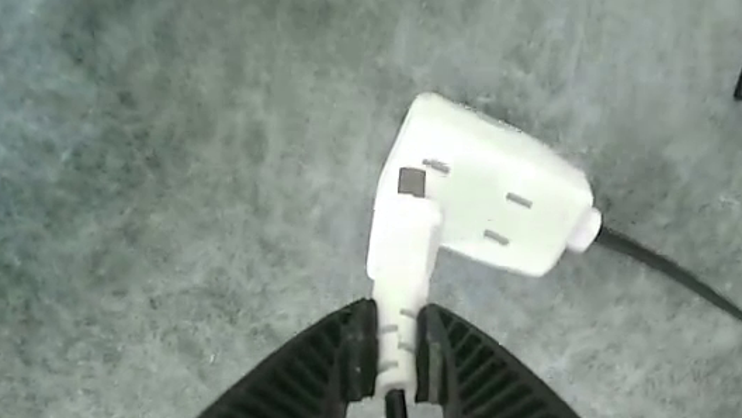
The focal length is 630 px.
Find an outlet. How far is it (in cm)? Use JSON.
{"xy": [517, 206], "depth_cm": 15.7}
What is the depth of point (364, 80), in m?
0.16
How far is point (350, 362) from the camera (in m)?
0.12
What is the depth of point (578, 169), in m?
0.17
